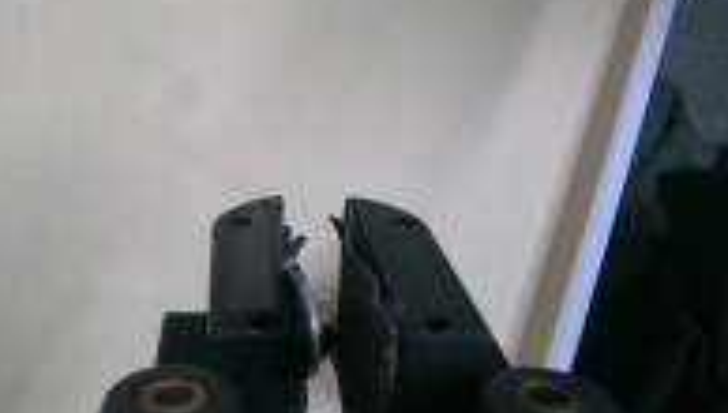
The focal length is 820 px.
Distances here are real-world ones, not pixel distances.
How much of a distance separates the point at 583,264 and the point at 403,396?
191mm

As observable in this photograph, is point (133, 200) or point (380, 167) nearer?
point (133, 200)

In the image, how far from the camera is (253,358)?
81 mm

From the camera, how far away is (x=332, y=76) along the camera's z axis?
0.25 metres

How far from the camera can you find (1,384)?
0.597ft

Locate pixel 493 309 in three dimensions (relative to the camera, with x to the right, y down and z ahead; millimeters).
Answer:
(37, 31, 248)

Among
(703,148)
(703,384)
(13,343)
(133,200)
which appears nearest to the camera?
(13,343)

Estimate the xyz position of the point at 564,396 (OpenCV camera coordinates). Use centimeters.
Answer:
(1.8, 1.7, 7.6)

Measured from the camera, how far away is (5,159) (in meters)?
0.20

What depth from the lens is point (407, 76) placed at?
0.854 feet

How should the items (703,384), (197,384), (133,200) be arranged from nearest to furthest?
1. (197,384)
2. (133,200)
3. (703,384)

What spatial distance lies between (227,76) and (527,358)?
120 millimetres

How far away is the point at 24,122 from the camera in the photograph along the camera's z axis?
0.20 metres

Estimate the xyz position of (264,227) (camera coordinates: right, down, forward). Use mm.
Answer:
(-14, 3, 115)

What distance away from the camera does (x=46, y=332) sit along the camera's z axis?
190 millimetres

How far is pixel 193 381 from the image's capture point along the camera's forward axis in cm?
7.3

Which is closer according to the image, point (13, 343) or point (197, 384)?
point (197, 384)

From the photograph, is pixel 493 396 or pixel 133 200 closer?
pixel 493 396

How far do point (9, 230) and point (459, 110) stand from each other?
0.14m

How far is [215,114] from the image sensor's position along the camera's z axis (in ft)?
0.75

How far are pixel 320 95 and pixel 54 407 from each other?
0.12 meters

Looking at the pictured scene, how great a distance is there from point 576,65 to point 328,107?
0.10m

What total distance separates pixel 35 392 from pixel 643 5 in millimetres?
240
